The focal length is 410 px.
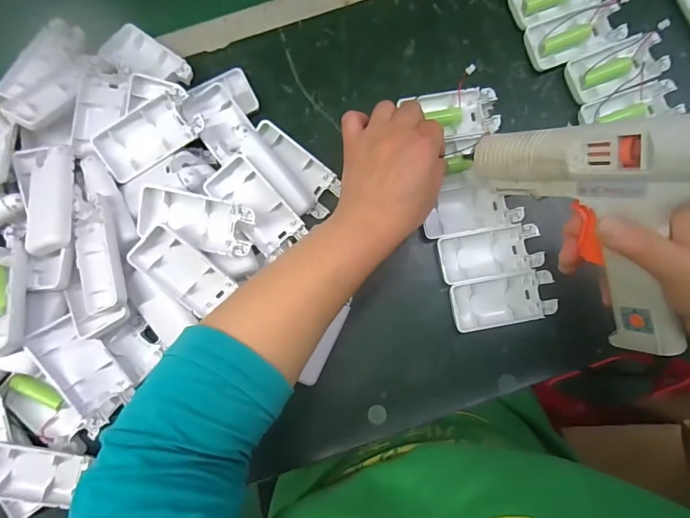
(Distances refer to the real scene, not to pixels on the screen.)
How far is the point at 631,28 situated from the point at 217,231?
0.450 m

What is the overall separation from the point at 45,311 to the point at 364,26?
0.400 metres

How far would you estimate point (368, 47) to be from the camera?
421mm

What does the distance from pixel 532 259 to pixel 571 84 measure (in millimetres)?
180

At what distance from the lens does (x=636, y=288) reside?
27.5 cm

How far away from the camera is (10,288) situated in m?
0.341

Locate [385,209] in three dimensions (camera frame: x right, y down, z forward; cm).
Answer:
(3.2, -3.7, 31.1)

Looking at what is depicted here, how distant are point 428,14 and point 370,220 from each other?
10.20 inches

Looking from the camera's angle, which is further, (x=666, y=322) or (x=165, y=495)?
(x=666, y=322)

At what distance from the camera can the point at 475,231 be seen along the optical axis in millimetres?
385

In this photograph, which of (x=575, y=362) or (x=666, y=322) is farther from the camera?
(x=575, y=362)

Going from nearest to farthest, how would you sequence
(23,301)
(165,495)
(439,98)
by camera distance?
(165,495)
(23,301)
(439,98)

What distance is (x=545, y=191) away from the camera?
31.3 cm

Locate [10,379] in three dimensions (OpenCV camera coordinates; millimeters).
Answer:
(-305, 110, 384)

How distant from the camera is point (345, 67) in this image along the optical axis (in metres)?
0.421

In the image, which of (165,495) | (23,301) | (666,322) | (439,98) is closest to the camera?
(165,495)

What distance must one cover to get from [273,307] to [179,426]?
0.092 metres

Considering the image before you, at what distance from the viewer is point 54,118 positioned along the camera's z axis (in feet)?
1.285

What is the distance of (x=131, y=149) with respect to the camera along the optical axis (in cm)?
38.5

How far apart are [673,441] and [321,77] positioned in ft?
1.952

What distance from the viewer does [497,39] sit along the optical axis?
1.381ft

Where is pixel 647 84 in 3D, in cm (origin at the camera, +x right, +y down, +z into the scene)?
(29.6, -17.0, 39.4)

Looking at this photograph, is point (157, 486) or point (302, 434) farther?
point (302, 434)
